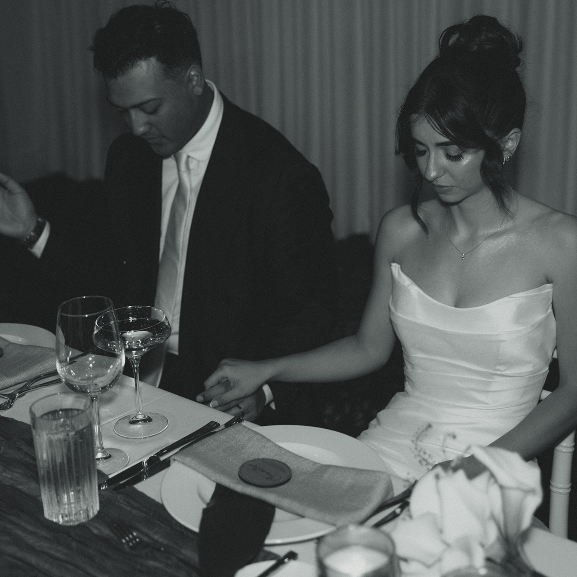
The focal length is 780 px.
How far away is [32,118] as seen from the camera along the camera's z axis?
7564 millimetres

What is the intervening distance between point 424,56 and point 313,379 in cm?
358

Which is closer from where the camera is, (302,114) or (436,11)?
(436,11)

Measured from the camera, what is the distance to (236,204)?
240 cm

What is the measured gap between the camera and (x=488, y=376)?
1.90 metres

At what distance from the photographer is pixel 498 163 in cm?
179

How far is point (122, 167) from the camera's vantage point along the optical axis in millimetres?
2685

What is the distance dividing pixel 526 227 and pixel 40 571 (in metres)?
1.31

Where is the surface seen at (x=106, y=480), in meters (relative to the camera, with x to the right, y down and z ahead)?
(-0.29, 0.30, 1.25)

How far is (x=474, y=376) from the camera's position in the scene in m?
1.92

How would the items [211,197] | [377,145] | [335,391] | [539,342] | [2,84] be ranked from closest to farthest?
[539,342] → [211,197] → [335,391] → [377,145] → [2,84]

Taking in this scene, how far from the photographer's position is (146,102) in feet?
7.54

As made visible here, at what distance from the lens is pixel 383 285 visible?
2062 millimetres

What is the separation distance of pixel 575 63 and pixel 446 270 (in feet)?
9.70

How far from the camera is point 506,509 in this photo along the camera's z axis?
0.74m

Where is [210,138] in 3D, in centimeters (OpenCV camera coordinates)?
(-25, -48, 251)

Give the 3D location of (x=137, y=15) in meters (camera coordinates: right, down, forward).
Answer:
(-0.44, -0.80, 2.28)

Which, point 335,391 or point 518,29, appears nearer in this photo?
point 335,391

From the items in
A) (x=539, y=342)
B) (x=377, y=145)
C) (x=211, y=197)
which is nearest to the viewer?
(x=539, y=342)

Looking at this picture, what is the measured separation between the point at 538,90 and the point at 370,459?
3.77m

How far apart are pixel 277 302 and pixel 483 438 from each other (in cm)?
83

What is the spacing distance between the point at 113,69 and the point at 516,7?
10.2 ft

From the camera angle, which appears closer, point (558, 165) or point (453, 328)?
point (453, 328)
